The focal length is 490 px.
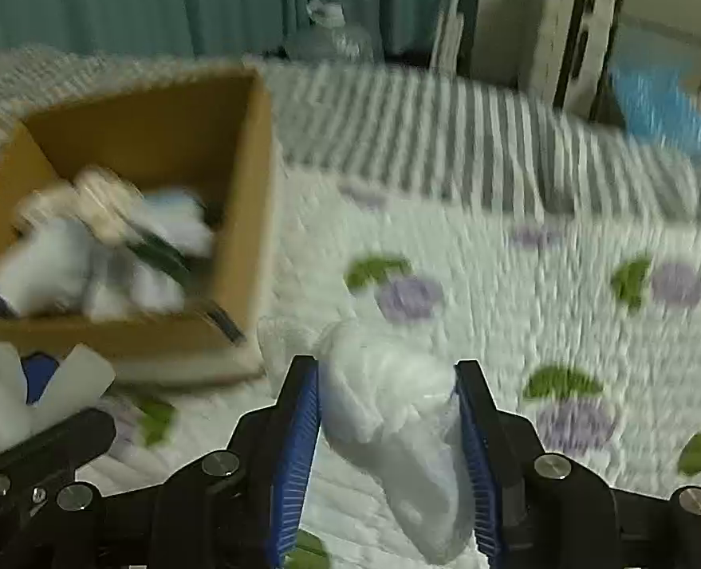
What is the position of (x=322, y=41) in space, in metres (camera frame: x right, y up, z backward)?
(-0.102, 0.799, -1.487)

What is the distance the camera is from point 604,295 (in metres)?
0.307

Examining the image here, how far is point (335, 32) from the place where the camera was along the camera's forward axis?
57.67 inches

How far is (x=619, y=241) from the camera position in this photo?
32.1cm

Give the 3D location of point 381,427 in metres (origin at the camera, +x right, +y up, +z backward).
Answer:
(0.006, -0.030, -0.101)

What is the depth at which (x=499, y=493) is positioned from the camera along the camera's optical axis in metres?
0.075

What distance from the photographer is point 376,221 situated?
0.382m

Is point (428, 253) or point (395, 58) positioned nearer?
point (428, 253)

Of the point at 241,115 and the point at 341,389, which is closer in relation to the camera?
the point at 341,389

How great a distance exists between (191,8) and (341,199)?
1.473 metres

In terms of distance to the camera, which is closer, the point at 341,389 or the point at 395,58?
the point at 341,389

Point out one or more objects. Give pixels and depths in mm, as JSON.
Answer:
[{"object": "white crumpled sock", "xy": [398, 419], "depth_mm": 101}, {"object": "grey checked blanket", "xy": [425, 107], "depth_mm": 477}, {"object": "white quilt", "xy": [586, 348], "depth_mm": 293}]

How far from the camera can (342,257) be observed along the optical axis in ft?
1.198

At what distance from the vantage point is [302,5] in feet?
6.650

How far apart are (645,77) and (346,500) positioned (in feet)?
5.094

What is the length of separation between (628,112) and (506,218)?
1198 mm

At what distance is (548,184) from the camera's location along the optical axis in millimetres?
400

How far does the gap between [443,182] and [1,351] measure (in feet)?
1.165
